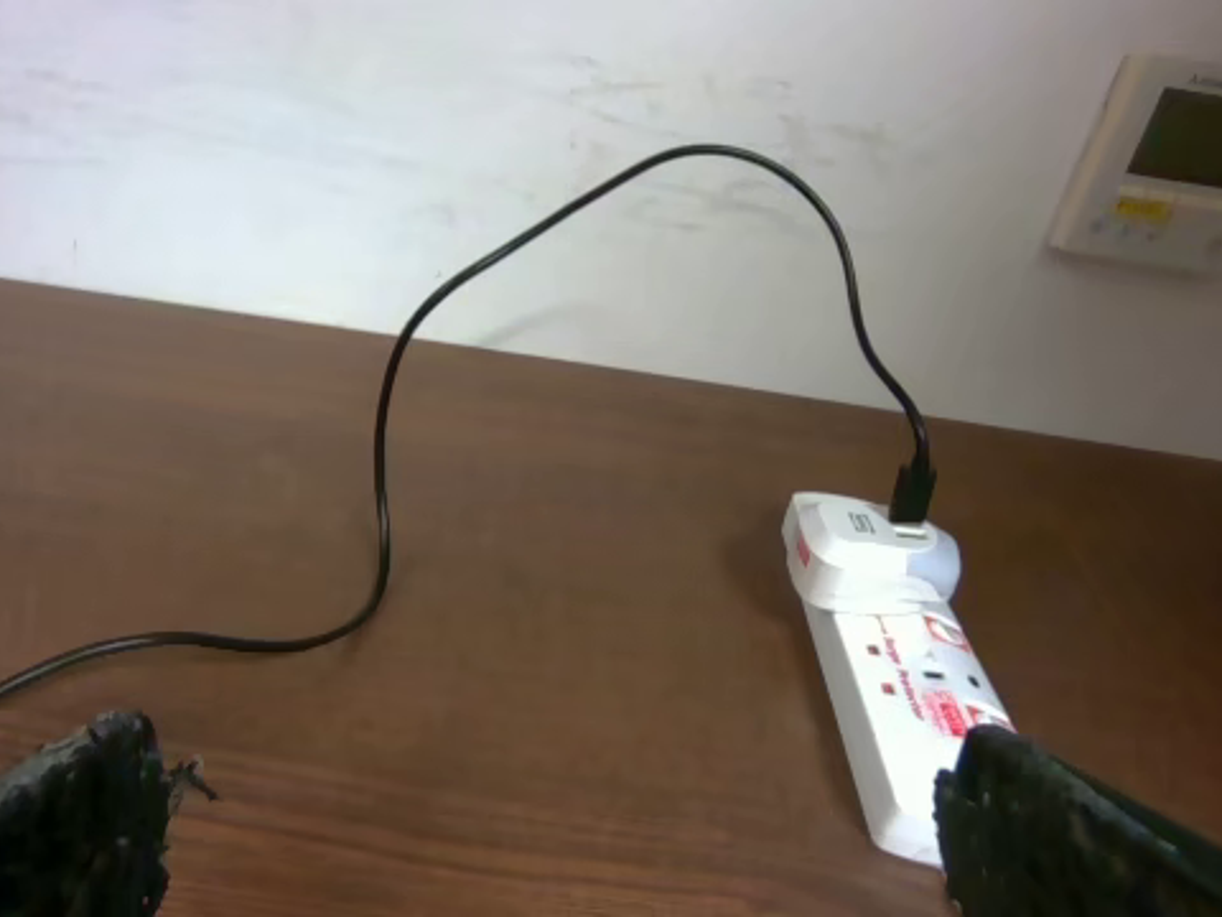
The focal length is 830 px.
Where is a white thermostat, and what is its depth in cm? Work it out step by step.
Position in the image: (1207, 131)
Edges: (1169, 266), (1204, 66)
Apparent size = sqrt((1204 - 1169)^2 + (266 - 66)^2) = 203 px
Physical size ≈ 12.6 cm
Depth = focal length * physical size / apparent size = 830 * 12.6 / 203 = 51.5 cm
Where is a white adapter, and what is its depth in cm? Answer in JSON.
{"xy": [871, 569], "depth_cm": 35.7}
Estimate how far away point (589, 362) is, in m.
0.628
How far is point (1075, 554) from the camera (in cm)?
49.3
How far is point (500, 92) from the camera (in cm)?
53.2
